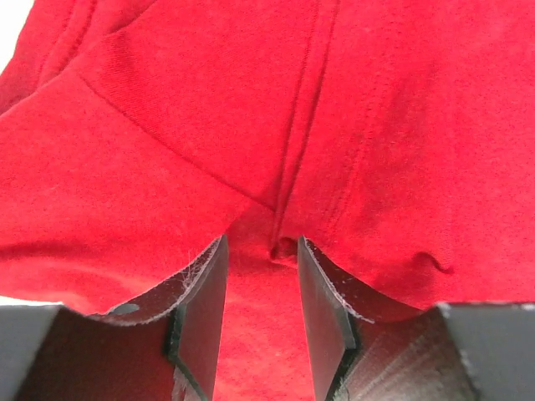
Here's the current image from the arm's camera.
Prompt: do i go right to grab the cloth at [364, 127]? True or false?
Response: True

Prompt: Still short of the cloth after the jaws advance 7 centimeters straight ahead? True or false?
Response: False

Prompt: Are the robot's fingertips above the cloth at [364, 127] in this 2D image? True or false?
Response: False

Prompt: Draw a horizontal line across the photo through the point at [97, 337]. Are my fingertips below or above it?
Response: Above

